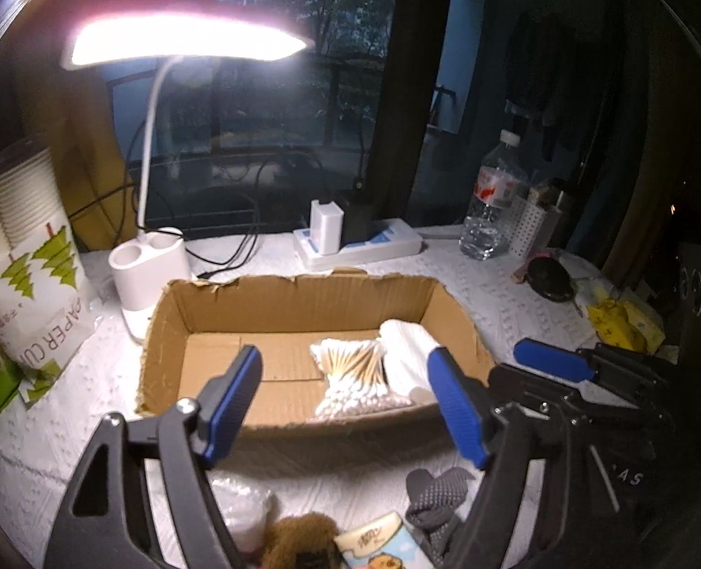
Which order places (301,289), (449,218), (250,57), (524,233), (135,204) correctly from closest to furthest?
(250,57) < (301,289) < (135,204) < (524,233) < (449,218)

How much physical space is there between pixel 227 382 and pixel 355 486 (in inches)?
6.05

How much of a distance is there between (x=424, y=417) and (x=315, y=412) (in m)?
0.09

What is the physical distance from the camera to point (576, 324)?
0.35 meters

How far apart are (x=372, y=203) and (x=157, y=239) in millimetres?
267

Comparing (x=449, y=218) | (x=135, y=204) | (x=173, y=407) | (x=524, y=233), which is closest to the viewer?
(x=173, y=407)

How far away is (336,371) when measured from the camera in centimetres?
21.7

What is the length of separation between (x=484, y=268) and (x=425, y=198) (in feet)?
0.72

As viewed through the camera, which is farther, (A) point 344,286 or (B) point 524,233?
(B) point 524,233

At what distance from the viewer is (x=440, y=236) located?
48.9 centimetres

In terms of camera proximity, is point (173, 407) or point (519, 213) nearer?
point (173, 407)

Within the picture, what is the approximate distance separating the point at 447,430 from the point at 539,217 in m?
0.41

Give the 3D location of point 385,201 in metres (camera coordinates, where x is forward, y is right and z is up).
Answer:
(0.511, 0.067, 0.156)

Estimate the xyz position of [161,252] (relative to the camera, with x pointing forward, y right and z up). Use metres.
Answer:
(0.239, -0.193, 0.032)

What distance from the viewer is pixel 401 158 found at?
45.9 centimetres

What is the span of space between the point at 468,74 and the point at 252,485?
2.362ft

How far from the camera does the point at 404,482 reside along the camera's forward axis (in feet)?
0.58

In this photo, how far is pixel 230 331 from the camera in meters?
0.26

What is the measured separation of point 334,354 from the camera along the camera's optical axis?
0.23 meters

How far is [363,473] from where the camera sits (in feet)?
0.60

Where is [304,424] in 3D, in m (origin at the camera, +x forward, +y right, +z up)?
(0.145, -0.026, -0.080)
